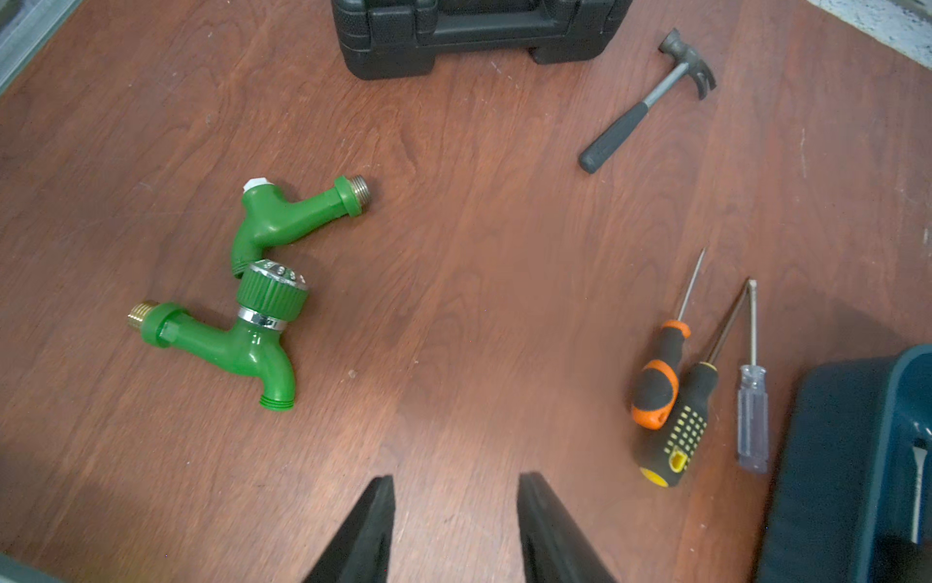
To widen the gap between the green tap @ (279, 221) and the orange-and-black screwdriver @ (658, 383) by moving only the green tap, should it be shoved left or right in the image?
left
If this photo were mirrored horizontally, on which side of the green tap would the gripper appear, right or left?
left
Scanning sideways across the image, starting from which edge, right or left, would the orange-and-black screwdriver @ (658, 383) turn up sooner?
right
